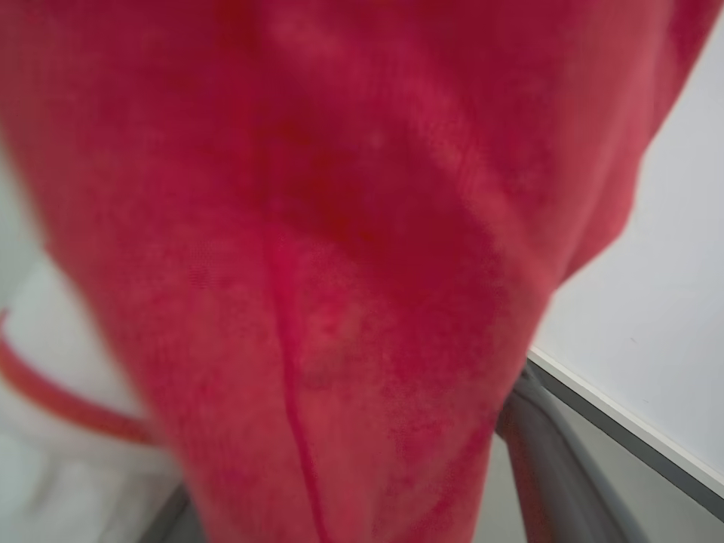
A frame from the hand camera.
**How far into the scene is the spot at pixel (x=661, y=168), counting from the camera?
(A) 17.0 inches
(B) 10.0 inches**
A

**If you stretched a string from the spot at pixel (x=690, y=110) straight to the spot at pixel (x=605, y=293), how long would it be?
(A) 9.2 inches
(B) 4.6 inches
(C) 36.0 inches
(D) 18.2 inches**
A

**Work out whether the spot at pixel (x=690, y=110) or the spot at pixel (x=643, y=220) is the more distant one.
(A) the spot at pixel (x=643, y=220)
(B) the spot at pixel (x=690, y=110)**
A

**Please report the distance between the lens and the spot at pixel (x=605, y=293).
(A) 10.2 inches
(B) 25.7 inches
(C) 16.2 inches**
C

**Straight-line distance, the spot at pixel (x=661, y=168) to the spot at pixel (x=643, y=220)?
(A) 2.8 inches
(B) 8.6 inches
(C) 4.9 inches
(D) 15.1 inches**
A

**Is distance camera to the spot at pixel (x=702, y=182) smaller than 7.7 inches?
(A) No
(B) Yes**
A

